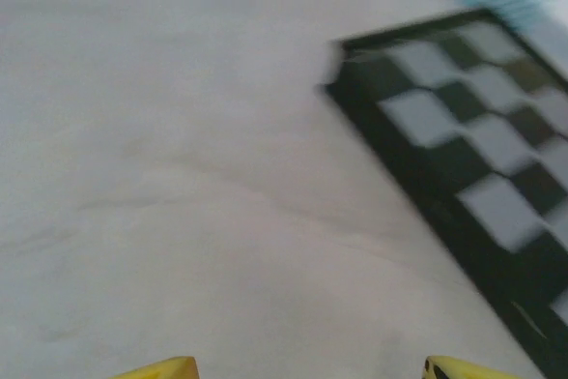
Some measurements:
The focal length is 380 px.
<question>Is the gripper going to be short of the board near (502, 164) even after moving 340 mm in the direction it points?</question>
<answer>nope</answer>
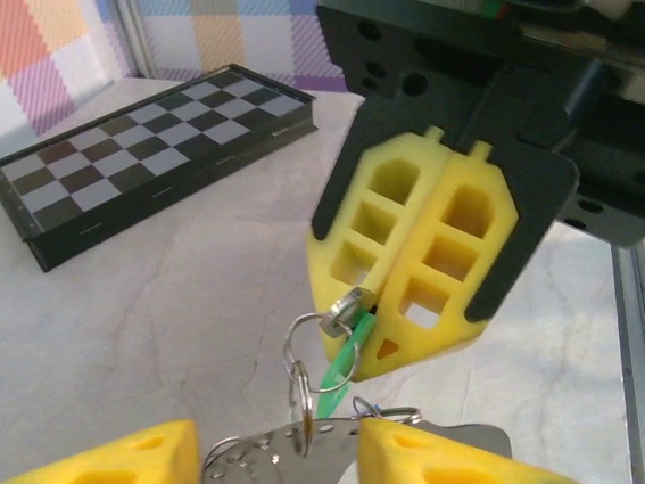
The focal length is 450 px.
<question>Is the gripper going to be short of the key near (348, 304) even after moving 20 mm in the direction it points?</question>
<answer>yep</answer>
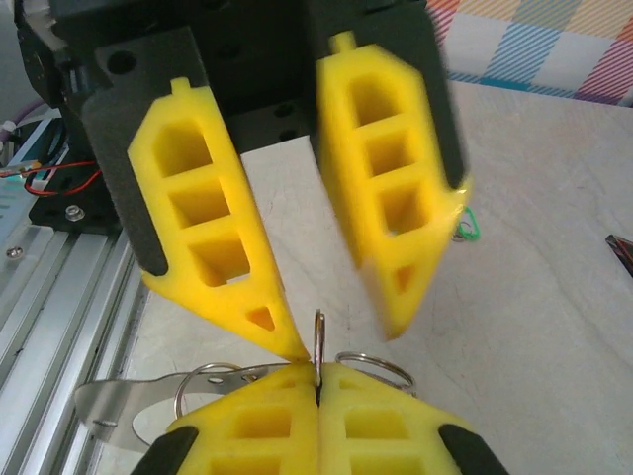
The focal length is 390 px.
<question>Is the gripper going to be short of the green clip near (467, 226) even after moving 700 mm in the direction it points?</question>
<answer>nope</answer>
